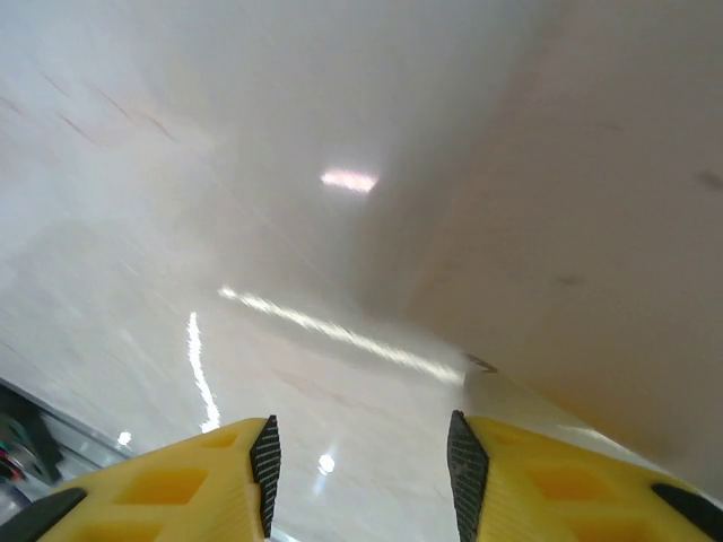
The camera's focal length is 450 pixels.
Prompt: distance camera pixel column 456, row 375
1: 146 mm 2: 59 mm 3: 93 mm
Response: 3

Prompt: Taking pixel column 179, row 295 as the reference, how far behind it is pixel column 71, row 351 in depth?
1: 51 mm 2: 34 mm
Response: 1

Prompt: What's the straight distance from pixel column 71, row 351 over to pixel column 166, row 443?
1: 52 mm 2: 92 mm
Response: 1

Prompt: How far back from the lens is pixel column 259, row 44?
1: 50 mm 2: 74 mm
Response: 2

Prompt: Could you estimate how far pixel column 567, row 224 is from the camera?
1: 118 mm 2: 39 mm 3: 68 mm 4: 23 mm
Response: 3

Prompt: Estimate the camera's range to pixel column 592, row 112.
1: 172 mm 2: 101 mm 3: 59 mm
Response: 3

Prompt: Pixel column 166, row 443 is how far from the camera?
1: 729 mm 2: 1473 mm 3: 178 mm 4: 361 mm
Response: 3

